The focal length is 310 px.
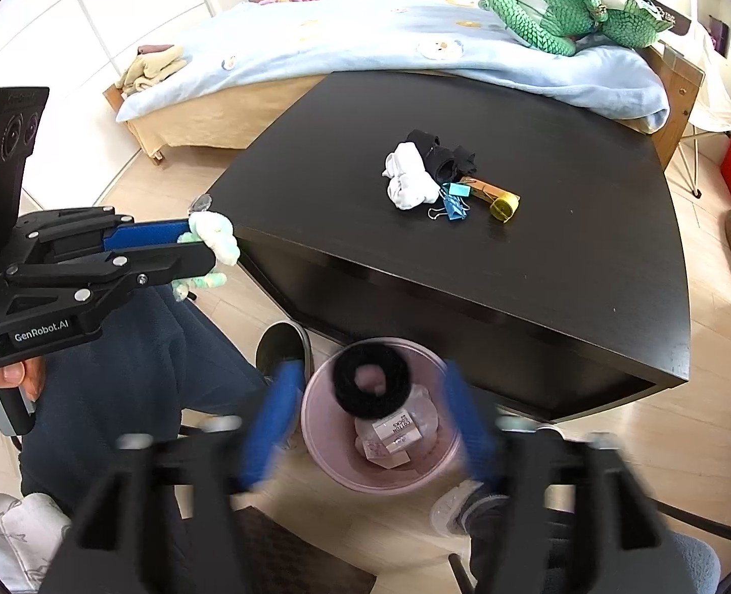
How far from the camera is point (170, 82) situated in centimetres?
70.2

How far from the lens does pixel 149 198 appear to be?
112.5 cm

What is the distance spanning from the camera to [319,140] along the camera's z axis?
369 millimetres

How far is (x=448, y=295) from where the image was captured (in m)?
0.241

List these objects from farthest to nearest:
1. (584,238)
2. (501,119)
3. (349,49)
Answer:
1. (349,49)
2. (501,119)
3. (584,238)

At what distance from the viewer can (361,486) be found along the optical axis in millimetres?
333

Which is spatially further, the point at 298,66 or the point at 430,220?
the point at 298,66

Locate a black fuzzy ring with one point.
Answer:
(371, 379)

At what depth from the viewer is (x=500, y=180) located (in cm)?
28.4

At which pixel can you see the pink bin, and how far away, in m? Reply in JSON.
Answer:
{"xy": [315, 445], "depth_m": 0.372}

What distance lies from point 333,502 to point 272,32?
1333mm

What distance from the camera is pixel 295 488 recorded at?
20.69 inches

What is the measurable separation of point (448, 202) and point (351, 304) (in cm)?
22.3

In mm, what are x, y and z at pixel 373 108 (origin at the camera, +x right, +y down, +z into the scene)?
(11, -270, 388)

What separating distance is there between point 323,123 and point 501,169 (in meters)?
0.255

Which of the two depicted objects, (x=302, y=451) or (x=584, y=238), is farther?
(x=302, y=451)

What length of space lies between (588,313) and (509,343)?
0.114 meters

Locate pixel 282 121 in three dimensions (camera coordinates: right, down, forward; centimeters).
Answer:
(-13.0, -27.4, 41.9)

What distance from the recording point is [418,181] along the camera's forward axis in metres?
0.261
